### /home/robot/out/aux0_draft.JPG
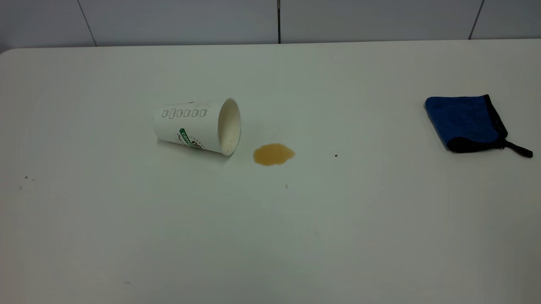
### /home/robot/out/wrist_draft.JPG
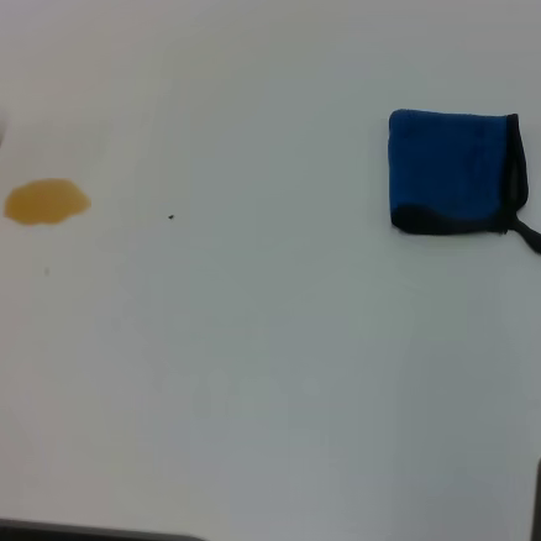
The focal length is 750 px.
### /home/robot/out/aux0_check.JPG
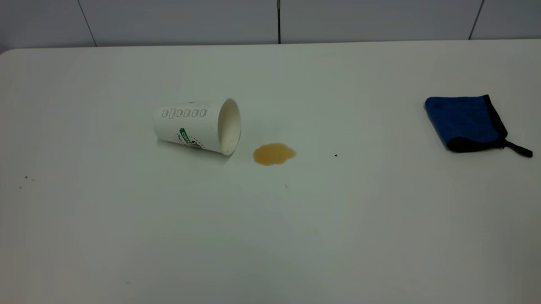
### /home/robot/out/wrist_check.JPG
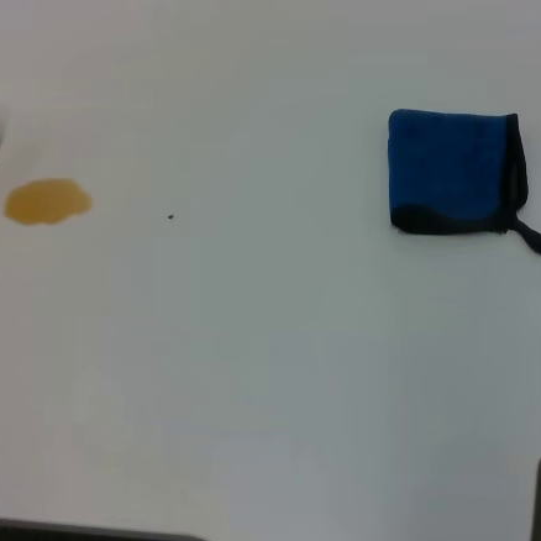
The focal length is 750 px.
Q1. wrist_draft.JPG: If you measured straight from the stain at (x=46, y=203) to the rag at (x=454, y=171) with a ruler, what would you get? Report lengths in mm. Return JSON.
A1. {"value_mm": 322}

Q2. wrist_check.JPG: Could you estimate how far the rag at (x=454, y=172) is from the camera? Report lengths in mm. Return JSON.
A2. {"value_mm": 598}

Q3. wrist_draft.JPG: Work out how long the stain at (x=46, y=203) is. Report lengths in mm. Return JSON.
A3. {"value_mm": 66}

